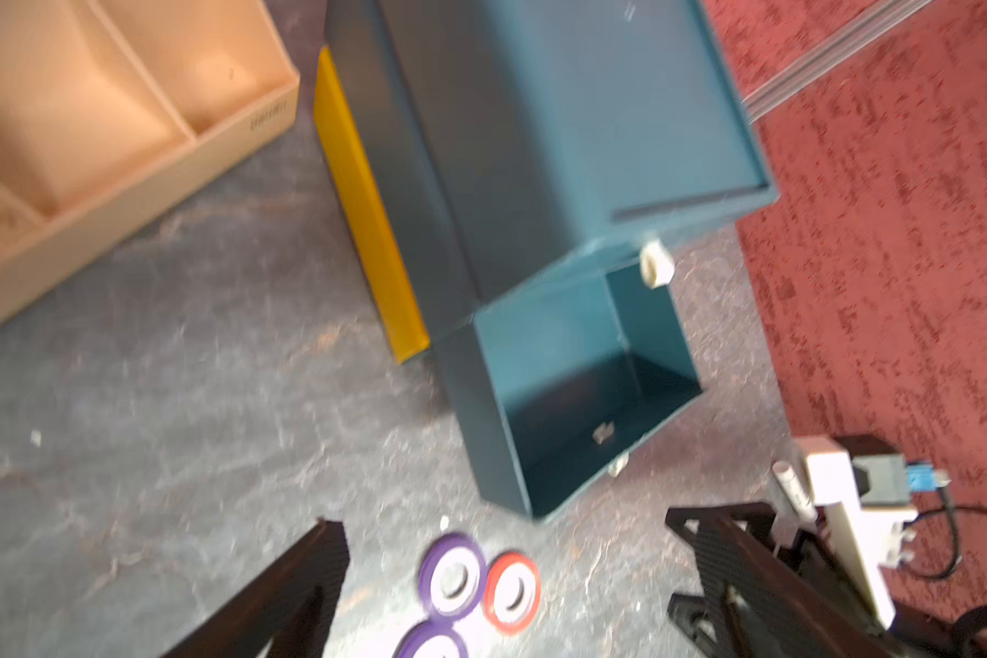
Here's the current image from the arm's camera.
The gap from the gripper tips to the yellow strip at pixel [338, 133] is around 27.0 cm.
Looking through the wrist camera, the vertical separation between the gripper's forward line and the purple roll at pixel [455, 554] is 18.9 cm down.
To center on the purple roll at pixel [455, 554], the arm must translate left.
The fingertips would come level with the purple roll at pixel [455, 554] after a forward move of 11.9 cm.
